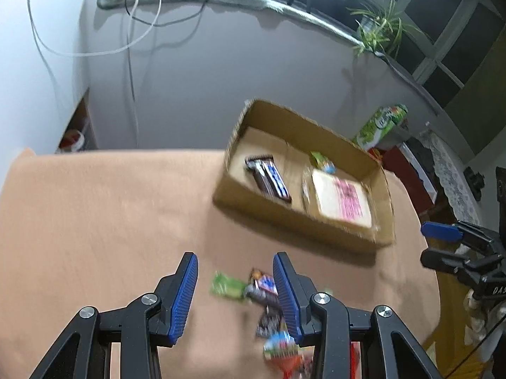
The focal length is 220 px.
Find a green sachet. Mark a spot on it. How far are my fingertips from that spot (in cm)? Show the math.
Where the fingertips would meet: at (235, 258), depth ≈ 13.1 cm
Green sachet: at (227, 284), depth ≈ 21.6 cm
Ahead = object depth - fingertip depth = 21.6 - 13.1 = 8.5 cm
Right of the fingertips ≈ -0.9 cm
Down from the fingertips ≈ 5.3 cm
Total distance = √(ahead² + right² + down²) = √(8.5² + (-0.9)² + 5.3²) = 10.1 cm
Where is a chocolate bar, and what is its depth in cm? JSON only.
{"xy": [270, 177], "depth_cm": 26.9}
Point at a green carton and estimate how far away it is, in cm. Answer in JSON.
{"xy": [382, 124], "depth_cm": 73.6}
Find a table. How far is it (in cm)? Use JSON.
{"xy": [98, 214], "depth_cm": 21.0}
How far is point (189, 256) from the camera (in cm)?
11.1
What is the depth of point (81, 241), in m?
0.189
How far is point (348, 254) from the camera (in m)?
0.283
